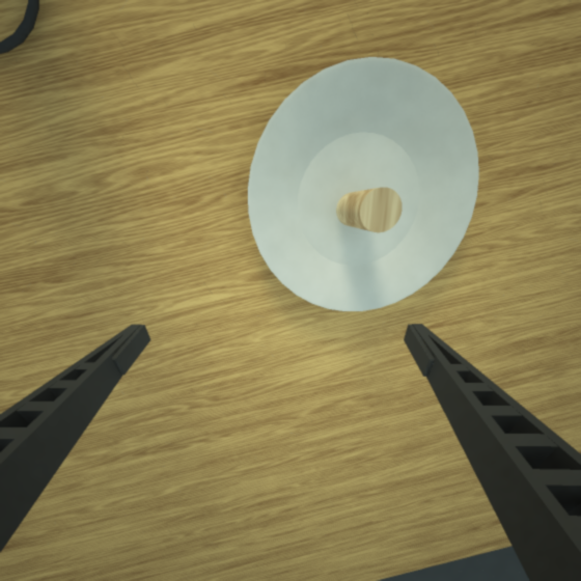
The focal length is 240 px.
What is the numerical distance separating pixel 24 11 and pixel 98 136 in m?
0.085

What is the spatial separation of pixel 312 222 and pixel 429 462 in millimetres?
409

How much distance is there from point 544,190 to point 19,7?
0.481m

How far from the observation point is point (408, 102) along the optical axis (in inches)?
8.12

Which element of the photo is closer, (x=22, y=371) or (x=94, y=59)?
(x=94, y=59)

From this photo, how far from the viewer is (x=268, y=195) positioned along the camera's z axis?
0.720ft

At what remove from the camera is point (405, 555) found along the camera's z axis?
458 millimetres

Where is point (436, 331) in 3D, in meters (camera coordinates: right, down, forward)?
(0.180, 0.051, 0.301)

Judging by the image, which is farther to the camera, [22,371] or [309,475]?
[309,475]

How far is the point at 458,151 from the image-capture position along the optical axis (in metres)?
0.220

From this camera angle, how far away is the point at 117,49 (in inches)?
7.48

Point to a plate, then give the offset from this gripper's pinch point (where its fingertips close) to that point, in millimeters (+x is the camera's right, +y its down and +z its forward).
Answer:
(354, 151), offset (65, -145, 121)

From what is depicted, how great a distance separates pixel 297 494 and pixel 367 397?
20.0 centimetres

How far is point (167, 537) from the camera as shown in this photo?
0.382 m

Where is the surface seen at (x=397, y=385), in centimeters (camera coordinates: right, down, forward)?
(14.2, 12.6, 32.3)

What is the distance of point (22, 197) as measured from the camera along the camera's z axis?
21.6 centimetres

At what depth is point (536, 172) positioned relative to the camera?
249mm

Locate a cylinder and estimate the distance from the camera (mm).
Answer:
(370, 210), 178 mm
